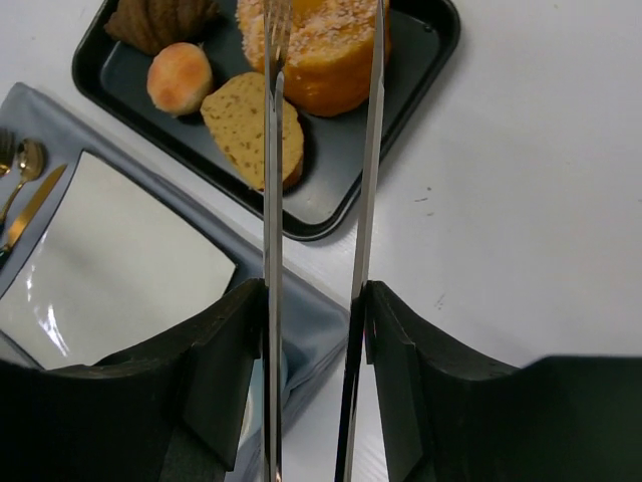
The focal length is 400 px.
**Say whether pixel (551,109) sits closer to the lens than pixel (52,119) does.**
yes

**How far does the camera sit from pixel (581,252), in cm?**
30.3

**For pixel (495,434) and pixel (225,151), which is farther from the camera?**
pixel (225,151)

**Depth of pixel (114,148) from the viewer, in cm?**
40.2

